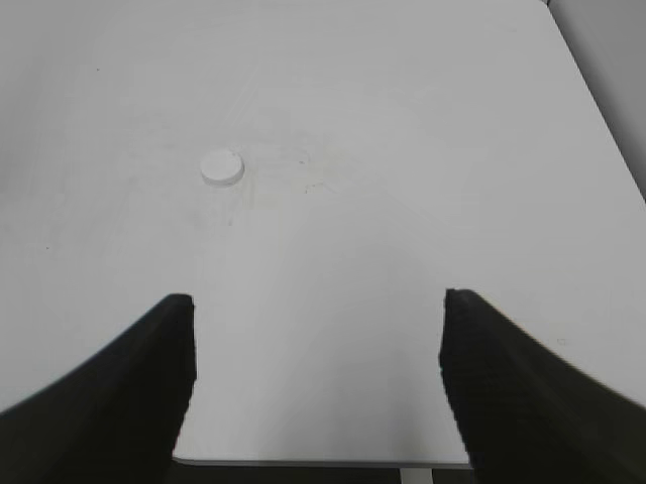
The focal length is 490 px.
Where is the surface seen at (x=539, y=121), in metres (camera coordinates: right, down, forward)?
(0.221, -0.106, 0.515)

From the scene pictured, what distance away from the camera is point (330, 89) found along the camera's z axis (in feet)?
1.77

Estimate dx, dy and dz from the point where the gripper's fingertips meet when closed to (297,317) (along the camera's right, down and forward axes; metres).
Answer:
(-0.020, 0.046, 0.255)

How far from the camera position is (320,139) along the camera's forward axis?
493mm

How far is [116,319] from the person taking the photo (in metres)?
0.37

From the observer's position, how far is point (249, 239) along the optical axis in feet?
1.37

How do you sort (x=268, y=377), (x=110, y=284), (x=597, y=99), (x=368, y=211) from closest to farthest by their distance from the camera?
1. (x=268, y=377)
2. (x=110, y=284)
3. (x=368, y=211)
4. (x=597, y=99)

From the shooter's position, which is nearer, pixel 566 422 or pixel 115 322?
pixel 566 422

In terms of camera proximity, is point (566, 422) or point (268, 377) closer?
point (566, 422)

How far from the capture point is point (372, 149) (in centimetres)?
48.6

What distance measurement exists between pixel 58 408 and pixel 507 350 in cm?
7.4

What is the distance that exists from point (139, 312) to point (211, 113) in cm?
22.8

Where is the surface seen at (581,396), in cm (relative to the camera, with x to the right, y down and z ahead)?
(3.9, 2.6, 7.5)

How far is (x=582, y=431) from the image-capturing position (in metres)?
0.07

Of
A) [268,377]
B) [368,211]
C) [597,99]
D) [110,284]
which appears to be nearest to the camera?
[268,377]

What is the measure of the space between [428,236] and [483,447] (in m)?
0.33

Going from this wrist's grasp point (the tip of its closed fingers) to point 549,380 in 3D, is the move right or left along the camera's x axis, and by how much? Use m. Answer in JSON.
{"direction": "right", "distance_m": 0.037}

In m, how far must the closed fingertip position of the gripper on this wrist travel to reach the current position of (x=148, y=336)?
0.04

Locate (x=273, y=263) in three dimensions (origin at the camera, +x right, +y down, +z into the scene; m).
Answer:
(-0.043, 0.033, 0.404)

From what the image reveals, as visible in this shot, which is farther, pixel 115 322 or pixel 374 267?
pixel 374 267

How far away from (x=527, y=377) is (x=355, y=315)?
11.85 inches

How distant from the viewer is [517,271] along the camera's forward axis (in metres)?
0.41

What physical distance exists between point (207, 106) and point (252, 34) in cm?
13.6

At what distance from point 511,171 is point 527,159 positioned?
25 millimetres

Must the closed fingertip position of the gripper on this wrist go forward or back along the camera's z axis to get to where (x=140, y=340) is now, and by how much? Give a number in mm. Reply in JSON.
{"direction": "back", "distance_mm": 28}

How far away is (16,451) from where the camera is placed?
2.44 inches

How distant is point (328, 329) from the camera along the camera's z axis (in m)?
0.37
